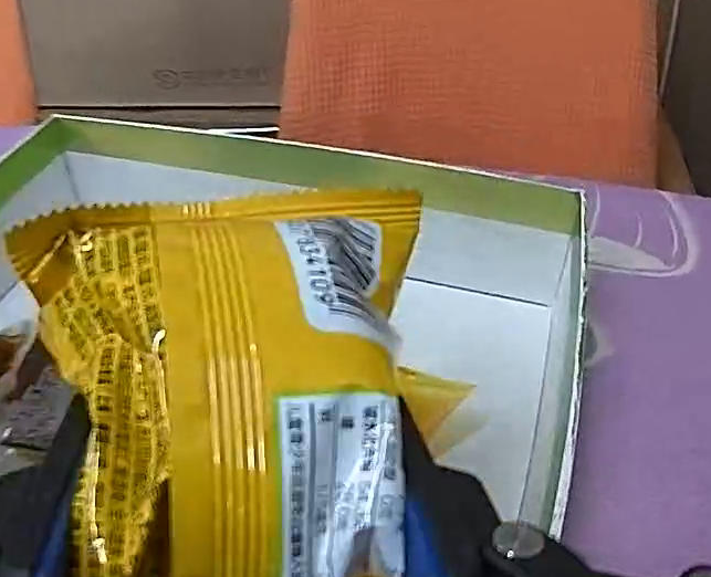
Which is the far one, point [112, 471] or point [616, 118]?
point [616, 118]

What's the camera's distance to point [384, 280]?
12.8 cm

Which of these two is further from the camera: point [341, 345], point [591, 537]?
point [591, 537]

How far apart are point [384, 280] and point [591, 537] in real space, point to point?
16.9 cm

